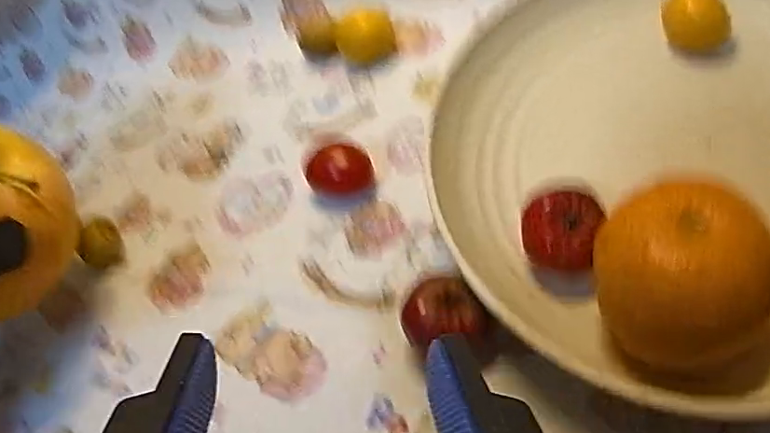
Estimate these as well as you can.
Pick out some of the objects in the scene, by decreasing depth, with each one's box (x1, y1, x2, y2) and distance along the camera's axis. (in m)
yellow cherry tomato: [296, 13, 337, 58]; 0.276 m
yellow cherry tomato: [335, 7, 397, 66]; 0.257 m
yellow cherry tomato: [78, 216, 125, 270]; 0.249 m
red cherry tomato: [305, 142, 375, 196]; 0.212 m
red fruit: [400, 275, 494, 359]; 0.154 m
red cherry tomato: [521, 189, 606, 272]; 0.149 m

